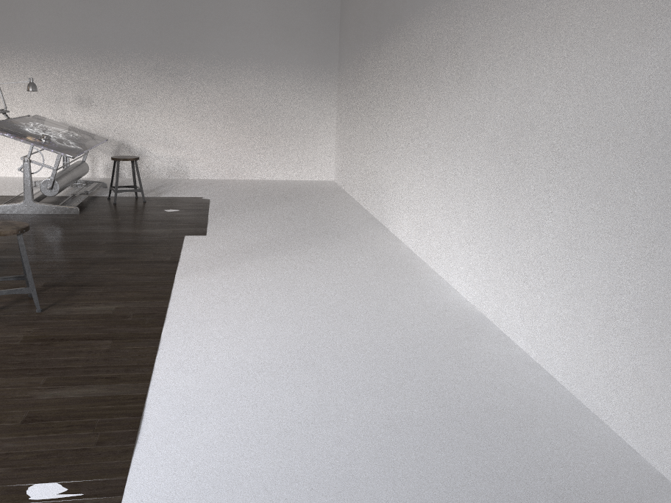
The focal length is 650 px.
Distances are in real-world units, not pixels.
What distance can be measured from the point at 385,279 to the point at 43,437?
284 cm

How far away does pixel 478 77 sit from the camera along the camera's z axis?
14.1 ft

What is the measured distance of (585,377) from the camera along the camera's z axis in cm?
310

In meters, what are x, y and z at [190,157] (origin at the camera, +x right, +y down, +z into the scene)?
(-2.11, -1.38, 9.44)

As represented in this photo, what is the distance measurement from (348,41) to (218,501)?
291 inches

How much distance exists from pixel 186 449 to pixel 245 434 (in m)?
0.25

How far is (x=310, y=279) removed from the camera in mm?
4887

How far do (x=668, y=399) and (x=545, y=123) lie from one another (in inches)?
60.5

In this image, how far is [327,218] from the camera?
709cm

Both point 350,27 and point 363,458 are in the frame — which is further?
point 350,27

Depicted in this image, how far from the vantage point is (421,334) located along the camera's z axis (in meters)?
3.89

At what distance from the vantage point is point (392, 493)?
2.40 metres

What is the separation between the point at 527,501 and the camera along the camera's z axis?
2.38m

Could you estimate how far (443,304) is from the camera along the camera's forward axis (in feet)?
14.6

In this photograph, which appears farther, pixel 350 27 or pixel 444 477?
pixel 350 27

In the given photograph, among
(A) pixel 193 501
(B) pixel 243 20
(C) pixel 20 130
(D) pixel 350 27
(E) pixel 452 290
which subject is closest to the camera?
(A) pixel 193 501

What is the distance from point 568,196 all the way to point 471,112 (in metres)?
1.42

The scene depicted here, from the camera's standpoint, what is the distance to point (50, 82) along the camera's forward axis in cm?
887

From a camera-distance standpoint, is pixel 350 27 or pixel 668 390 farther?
pixel 350 27

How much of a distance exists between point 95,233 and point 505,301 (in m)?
3.89

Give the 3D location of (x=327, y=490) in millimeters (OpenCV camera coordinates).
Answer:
(-28, 860, 2404)

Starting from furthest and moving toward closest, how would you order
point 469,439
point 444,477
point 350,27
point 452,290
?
point 350,27, point 452,290, point 469,439, point 444,477

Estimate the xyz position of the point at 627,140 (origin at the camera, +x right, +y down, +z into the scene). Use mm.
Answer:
(1234, -467, 2722)
